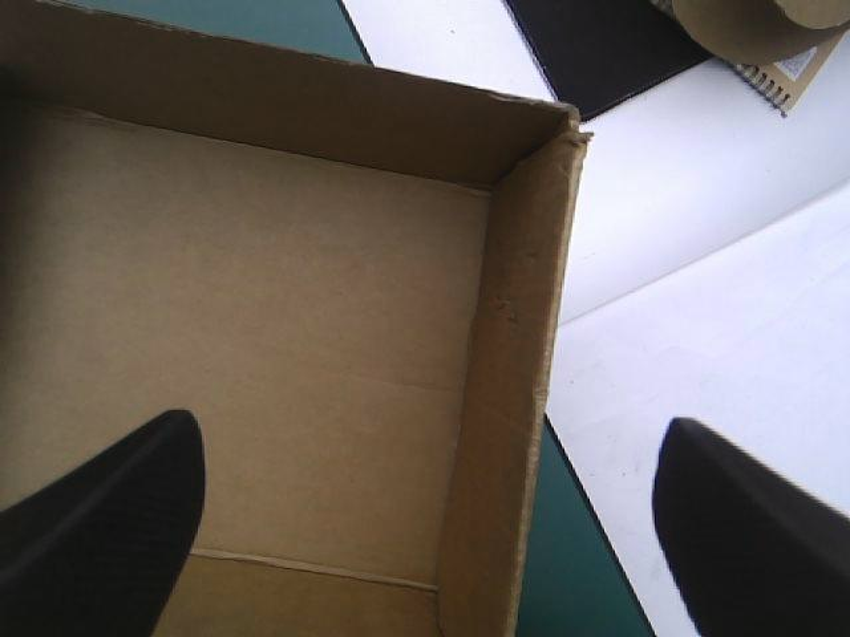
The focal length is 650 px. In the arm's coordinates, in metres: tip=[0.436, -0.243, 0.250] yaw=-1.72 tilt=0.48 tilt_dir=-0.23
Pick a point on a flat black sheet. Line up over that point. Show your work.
Flat black sheet: at (599, 40)
Spot straight below the gripper: (406, 401)
Offset right in the picture ≈ 0.131 m
Offset up in the picture ≈ 0.241 m
Picture right, in the arm's axes = (cos(yaw), sin(yaw)) = (cos(-1.72), sin(-1.72)) = (-0.149, -0.989)
Picture up, in the arm's axes = (-sin(yaw), cos(yaw)) = (0.989, -0.149)
Move = offset right × picture right + offset up × picture up = 0.131 × (-0.149, -0.989) + 0.241 × (0.989, -0.149) = (0.219, -0.165) m
Goal = tip + move = (0.436, -0.243) + (0.219, -0.165) = (0.655, -0.408) m
Length of the move = √(0.219² + (-0.165)²) = 0.274 m
Already lined up (within 0.02 m)? 0.274 ≥ 0.02, so no
